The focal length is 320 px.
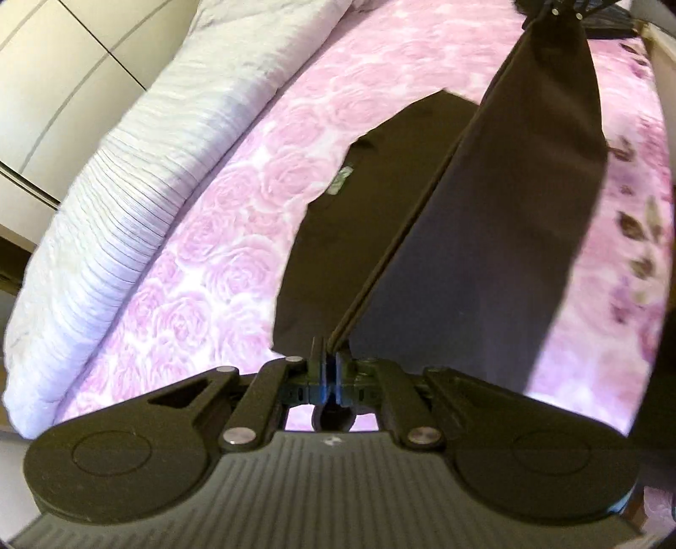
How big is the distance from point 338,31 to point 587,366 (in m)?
0.96

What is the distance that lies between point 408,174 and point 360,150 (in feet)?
0.34

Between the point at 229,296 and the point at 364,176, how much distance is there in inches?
11.28

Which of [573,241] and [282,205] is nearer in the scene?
[573,241]

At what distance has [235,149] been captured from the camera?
626mm

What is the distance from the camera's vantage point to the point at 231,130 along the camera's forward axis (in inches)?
23.86

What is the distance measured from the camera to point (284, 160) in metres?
0.55

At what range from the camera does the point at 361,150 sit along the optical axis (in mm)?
490

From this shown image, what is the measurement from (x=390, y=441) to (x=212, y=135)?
684 mm

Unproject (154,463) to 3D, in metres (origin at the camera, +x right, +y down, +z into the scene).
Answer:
(-0.038, 0.038, 0.050)

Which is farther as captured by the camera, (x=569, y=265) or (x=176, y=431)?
(x=569, y=265)

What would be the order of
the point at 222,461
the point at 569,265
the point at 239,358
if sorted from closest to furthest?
the point at 222,461 → the point at 569,265 → the point at 239,358

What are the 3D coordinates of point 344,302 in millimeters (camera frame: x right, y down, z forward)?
(10, 26, 409)

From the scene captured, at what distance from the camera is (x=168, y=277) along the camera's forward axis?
0.56 m

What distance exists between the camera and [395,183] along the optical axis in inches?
17.50

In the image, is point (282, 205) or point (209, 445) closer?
point (209, 445)

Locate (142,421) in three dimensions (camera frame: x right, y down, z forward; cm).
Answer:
(-4.9, 3.5, 6.3)

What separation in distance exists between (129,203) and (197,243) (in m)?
0.18

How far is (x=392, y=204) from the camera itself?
0.43m

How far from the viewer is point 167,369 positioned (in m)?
0.49

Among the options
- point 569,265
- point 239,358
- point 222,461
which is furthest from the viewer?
point 239,358

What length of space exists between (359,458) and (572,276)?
376 mm

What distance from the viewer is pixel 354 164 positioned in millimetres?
484
